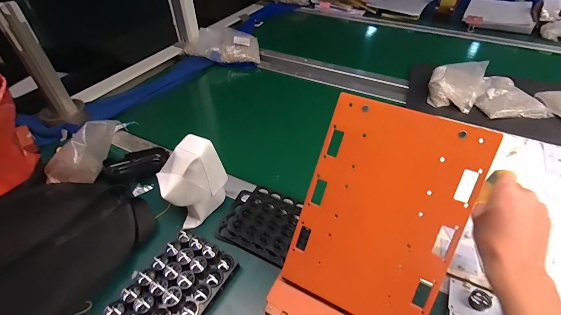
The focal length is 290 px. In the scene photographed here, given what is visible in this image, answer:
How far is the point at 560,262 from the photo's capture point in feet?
1.328

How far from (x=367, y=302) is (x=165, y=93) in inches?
26.86

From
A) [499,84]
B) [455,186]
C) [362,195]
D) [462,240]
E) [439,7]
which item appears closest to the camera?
[455,186]

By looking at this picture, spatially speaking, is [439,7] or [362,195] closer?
[362,195]

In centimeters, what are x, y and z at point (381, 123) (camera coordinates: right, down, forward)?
(10.8, -3.7, 31.0)

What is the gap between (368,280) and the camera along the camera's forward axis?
31.9 centimetres

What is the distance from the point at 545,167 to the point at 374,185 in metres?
0.437

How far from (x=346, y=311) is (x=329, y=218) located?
10.9cm

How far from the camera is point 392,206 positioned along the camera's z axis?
0.311 meters

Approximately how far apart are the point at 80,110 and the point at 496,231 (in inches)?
30.17

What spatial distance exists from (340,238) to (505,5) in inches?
52.16

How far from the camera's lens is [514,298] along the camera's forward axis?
0.902 feet

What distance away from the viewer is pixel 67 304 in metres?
0.354

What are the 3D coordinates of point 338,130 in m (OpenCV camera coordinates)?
(0.066, -0.030, 0.329)

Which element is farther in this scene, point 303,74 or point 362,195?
point 303,74

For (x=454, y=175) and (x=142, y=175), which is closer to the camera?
(x=454, y=175)

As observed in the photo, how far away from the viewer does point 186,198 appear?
425 millimetres

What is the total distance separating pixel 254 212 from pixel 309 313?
17.6cm

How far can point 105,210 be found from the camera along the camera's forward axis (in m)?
0.435

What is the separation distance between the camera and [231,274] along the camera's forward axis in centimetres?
39.9

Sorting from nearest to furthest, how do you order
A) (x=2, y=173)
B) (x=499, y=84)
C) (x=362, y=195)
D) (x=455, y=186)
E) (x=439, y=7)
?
1. (x=455, y=186)
2. (x=362, y=195)
3. (x=2, y=173)
4. (x=499, y=84)
5. (x=439, y=7)

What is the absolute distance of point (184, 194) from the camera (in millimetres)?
418

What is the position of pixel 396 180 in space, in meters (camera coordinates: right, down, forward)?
(0.125, 0.025, 0.309)
